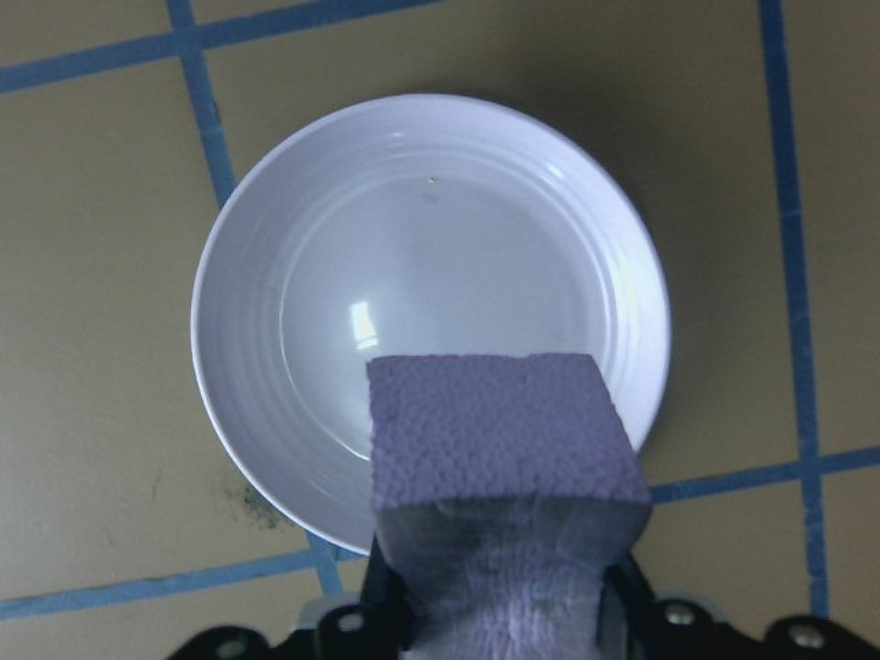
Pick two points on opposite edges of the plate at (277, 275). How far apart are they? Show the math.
True size ~ 19.6 cm
Edge pixels: (200, 390), (641, 221)
Size in pixels = sqrt((641 - 200)**2 + (390 - 221)**2) = 472 px
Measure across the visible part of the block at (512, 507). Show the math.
True size ~ 5.4 cm
Edge pixels: (374, 510), (650, 505)
Size in pixels = sqrt((650 - 374)**2 + (510 - 505)**2) = 276 px
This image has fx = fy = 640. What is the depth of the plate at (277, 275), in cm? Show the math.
Distance = focal length * true size / size in pixels = 640 * 19.6 / 472 = 26.6 cm
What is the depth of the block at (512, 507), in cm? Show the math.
Distance = focal length * true size / size in pixels = 640 * 5.4 / 276 = 12.5 cm
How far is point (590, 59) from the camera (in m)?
0.27
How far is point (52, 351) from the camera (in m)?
0.29
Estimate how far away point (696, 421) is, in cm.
30.0
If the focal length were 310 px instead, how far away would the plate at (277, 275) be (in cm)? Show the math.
Distance = focal length * true size / size in pixels = 310 * 19.6 / 472 = 12.9 cm
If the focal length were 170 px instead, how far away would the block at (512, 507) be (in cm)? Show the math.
Distance = focal length * true size / size in pixels = 170 * 5.4 / 276 = 3.3 cm
